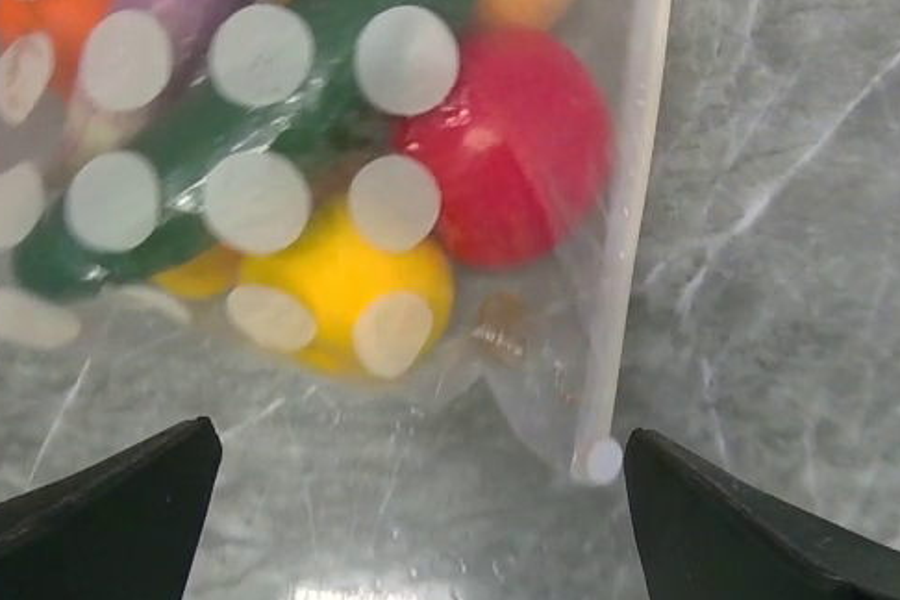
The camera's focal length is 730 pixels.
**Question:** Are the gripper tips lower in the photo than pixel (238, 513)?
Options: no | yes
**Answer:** no

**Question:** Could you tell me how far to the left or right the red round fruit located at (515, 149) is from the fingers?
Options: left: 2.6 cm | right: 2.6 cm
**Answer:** right: 2.6 cm

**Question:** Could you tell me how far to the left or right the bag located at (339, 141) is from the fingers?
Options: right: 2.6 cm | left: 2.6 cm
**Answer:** left: 2.6 cm

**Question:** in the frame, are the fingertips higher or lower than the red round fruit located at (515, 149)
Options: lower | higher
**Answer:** lower

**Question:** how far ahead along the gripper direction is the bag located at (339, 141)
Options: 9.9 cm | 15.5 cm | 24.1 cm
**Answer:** 9.9 cm

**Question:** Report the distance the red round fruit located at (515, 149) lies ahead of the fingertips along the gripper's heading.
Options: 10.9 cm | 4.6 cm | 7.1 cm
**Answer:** 10.9 cm

